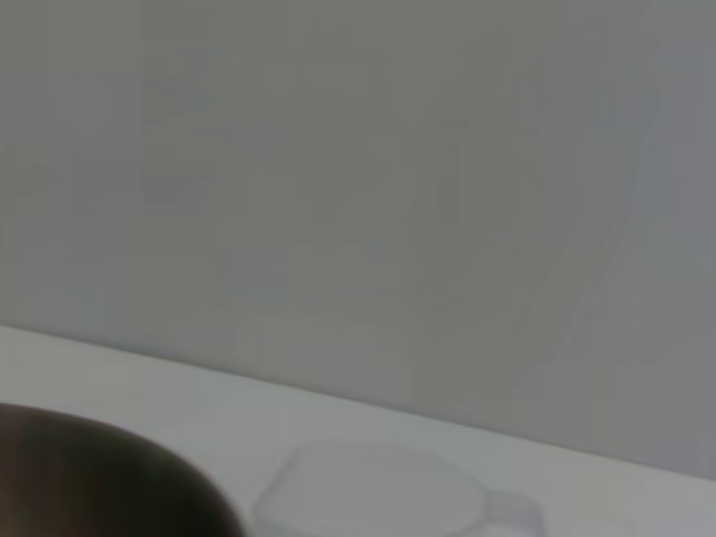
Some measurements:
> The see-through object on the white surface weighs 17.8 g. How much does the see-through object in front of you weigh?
17.8 g
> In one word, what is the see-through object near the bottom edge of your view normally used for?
Drinking
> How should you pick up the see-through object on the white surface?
Gently, by its handle
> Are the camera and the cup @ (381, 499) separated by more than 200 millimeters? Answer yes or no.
Yes
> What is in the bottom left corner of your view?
It is a dark object with a smooth, rounded edge.
